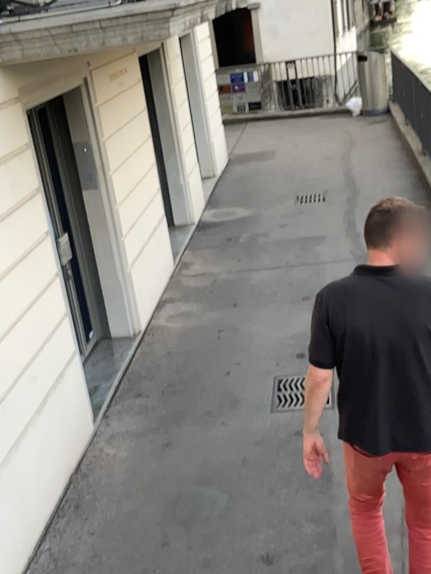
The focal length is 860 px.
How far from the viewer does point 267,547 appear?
4.25 metres

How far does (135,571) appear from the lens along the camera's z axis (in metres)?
4.21

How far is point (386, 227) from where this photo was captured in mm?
3037

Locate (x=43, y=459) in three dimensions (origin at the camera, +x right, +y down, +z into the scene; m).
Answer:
(-0.98, 0.98, 4.82)

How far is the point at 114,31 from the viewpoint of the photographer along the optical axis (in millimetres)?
4654

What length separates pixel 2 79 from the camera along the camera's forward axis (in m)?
4.70

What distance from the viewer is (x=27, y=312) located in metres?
4.79

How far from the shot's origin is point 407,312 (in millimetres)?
2990

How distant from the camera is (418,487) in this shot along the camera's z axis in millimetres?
3276

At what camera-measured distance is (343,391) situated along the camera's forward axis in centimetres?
319
